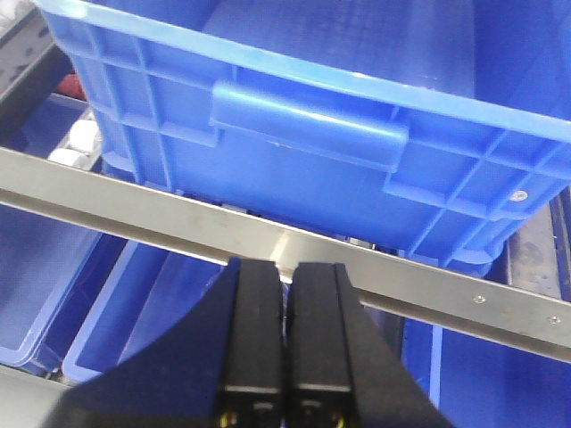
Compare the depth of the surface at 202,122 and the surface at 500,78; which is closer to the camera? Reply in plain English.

Pretty sure it's the surface at 202,122.

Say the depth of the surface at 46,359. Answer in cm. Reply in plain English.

Roughly 68.3 cm from the viewpoint.

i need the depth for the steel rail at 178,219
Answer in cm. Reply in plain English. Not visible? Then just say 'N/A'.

Close to 37.8 cm.

